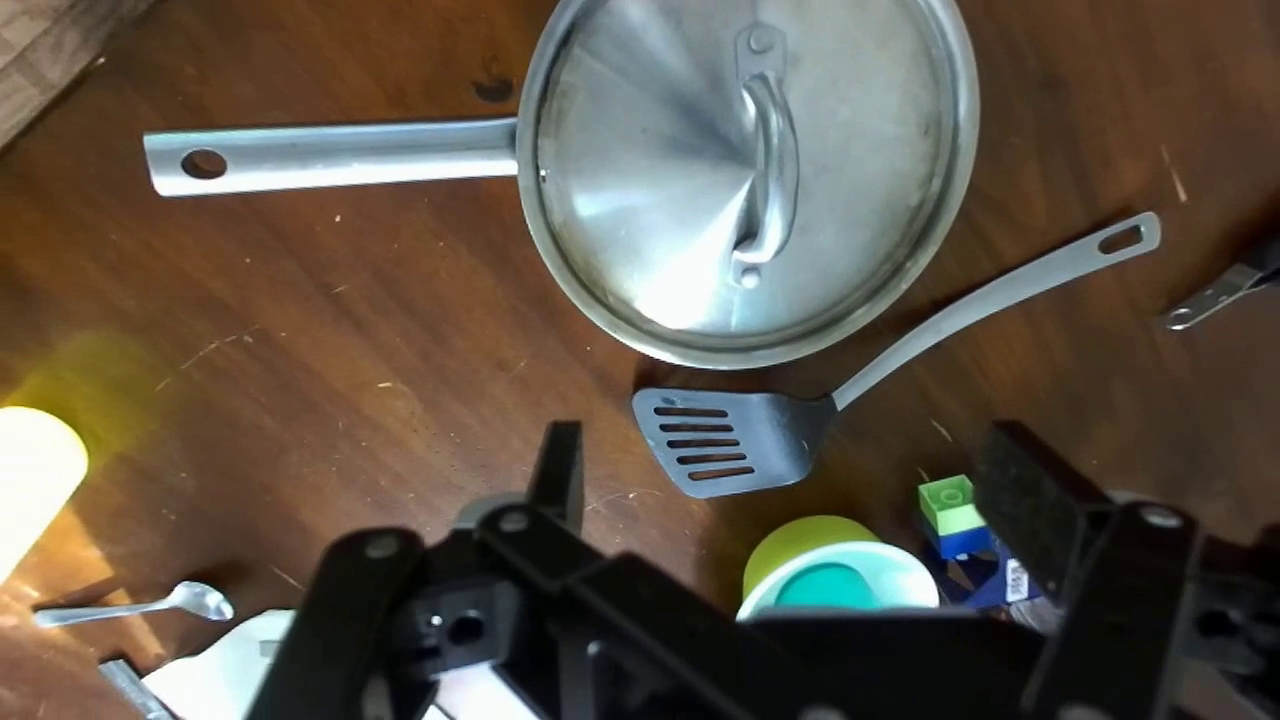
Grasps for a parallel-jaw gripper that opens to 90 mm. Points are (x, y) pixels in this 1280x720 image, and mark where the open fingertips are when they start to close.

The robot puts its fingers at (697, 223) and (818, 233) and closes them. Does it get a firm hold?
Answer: Yes

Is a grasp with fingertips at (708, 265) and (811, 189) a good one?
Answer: No

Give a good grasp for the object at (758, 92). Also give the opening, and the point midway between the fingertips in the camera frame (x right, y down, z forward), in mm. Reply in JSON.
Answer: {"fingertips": [[715, 188], [815, 187]], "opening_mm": 42, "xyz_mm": [50, -73, 303]}

